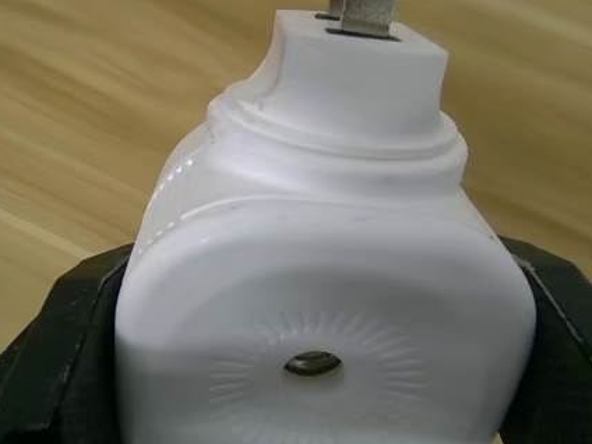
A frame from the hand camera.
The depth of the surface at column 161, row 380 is 7.0 cm.
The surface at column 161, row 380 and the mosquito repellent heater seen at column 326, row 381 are 2.2 cm apart.
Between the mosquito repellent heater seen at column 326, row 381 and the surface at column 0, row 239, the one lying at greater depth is the surface at column 0, row 239.
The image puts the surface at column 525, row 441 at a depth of 7.9 cm.
